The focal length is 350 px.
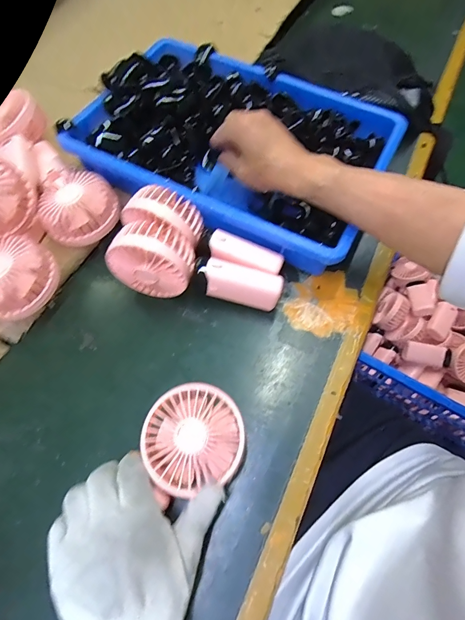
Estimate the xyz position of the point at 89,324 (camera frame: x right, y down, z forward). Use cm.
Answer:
(-16.3, 1.6, 40.2)

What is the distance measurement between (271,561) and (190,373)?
18.0cm

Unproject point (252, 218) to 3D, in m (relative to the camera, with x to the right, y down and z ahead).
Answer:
(0.021, -0.097, 0.373)

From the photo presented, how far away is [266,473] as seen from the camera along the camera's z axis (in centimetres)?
32.5

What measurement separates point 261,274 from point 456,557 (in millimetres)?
286

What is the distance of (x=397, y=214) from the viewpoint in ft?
1.082

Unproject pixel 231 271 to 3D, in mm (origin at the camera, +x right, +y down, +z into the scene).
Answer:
(-1, -40, 366)

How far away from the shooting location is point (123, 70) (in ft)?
1.438

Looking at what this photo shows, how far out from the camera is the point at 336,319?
1.277ft

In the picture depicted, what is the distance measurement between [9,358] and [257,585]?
1.085ft

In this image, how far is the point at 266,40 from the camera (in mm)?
608

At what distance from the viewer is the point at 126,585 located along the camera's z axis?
0.781 ft

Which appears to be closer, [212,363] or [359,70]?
[212,363]

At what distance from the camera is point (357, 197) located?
0.339m

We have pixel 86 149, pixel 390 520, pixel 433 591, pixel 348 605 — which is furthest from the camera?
pixel 86 149

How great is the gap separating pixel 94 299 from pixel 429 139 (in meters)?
0.503

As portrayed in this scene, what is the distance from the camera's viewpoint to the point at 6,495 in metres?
0.319

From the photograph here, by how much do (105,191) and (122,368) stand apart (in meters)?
0.204

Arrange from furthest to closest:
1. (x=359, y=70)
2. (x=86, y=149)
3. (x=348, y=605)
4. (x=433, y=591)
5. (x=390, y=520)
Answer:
(x=359, y=70), (x=86, y=149), (x=390, y=520), (x=348, y=605), (x=433, y=591)

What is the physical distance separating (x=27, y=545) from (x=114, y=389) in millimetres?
146

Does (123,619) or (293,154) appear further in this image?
(293,154)

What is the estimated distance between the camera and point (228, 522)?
0.306 meters
